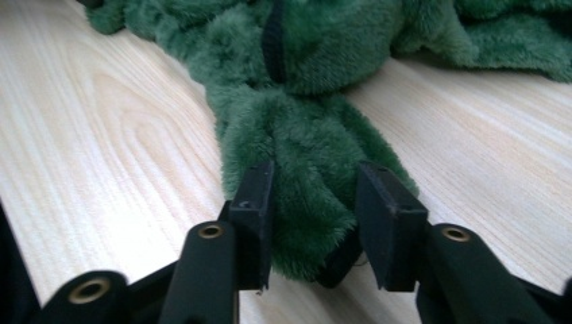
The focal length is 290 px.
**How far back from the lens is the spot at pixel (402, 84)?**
146 mm.

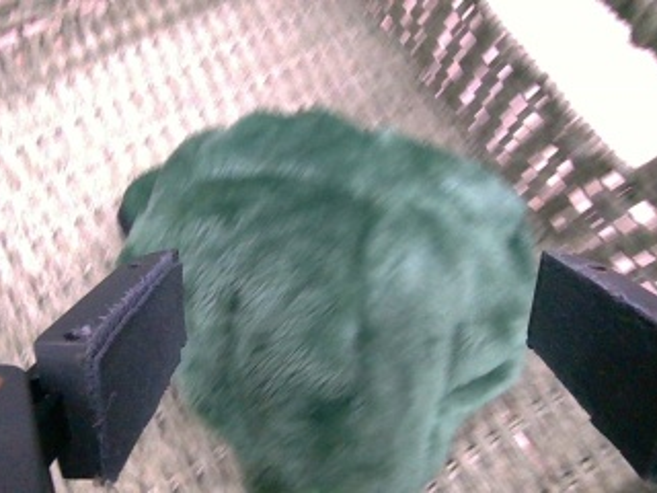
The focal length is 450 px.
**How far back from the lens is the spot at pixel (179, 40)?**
242 mm.

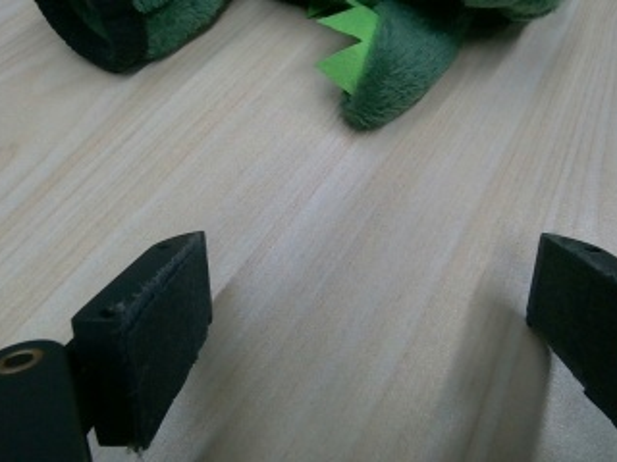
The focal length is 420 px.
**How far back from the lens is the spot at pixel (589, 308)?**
70 mm.

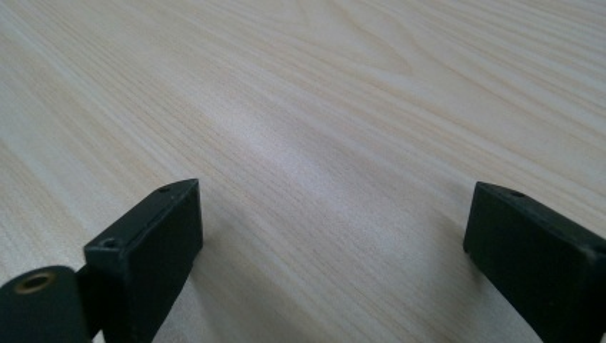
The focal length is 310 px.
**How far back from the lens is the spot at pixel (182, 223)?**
75 mm.

